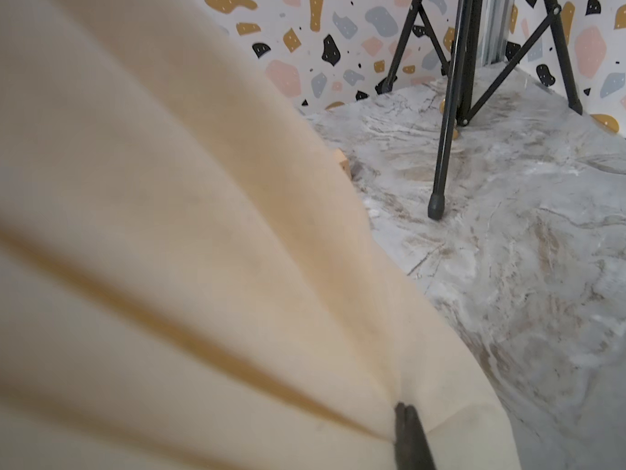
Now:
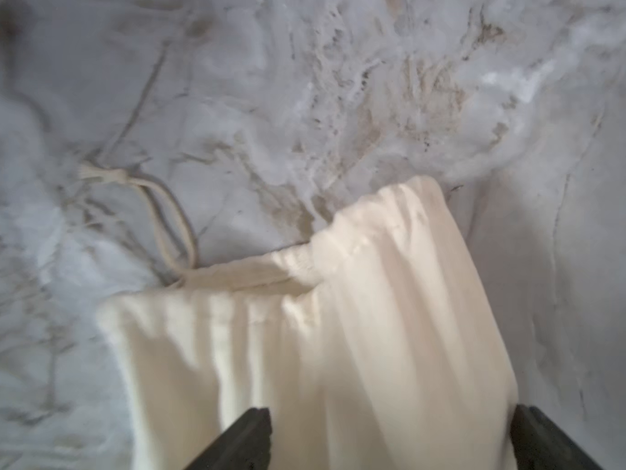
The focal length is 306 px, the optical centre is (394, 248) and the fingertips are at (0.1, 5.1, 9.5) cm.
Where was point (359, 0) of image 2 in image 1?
[526, 263]
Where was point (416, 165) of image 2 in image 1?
[552, 347]
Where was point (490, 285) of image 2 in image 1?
[599, 435]
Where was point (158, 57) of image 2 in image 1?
[423, 257]
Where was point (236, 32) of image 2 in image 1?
[463, 258]
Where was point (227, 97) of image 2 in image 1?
[453, 283]
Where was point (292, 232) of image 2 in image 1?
[476, 358]
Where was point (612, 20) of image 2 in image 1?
out of view
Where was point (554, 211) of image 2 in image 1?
out of view
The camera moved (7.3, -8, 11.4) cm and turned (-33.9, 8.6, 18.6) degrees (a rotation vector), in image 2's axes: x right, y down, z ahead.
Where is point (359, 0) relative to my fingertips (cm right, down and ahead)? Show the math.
Same point in image 1: (526, 263)
Lens distortion: small
Without the rotation = (526, 263) rotated by (33.9, -8.6, -18.6) degrees = (460, 26)
Shift in x = 460 - 359 = 101 px
Pixels from centre = 460 - 394 = 66 px
Depth = (focal length · move right - pixels from centre · move ahead) / shift = (306 · 7.3 - 66 · 11.4) / 101 = (2233.8 - 752.4) / 101 = 1481.4 / 101 = 14.7 cm
Right of the camera ≈ -1.7 cm
Down from the camera ≈ -11.1 cm
From the fingertips = (right, down, depth) - fingertips = (-1.7, -11.1, 14.7) - (0.1, 5.1, 9.5) = (-1.8, -16.2, 5.2) cm
Between the fingers? no
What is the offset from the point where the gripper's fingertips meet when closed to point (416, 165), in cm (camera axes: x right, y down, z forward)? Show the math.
Same point in image 1: (552, 347)
Lens distortion: small
Without the rotation = (552, 347) rotated by (33.9, -8.6, -18.6) degrees = (494, 115)
Shift in x = 494 - 416 = 78 px
Pixels from centre = 494 - 394 = 100 px
Depth = (focal length · move right - pixels from centre · move ahead) / shift = (306 · 7.3 - 100 · 11.4) / 78 = (2233.8 - 1140) / 78 = 1093.8 / 78 = 14.0 cm
Right of the camera ≈ 1.0 cm
Down from the camera ≈ -3.5 cm
From the fingertips = (right, down, depth) - fingertips = (1.0, -3.5, 14.0) - (0.1, 5.1, 9.5) = (0.9, -8.6, 4.5) cm
Between the fingers? no
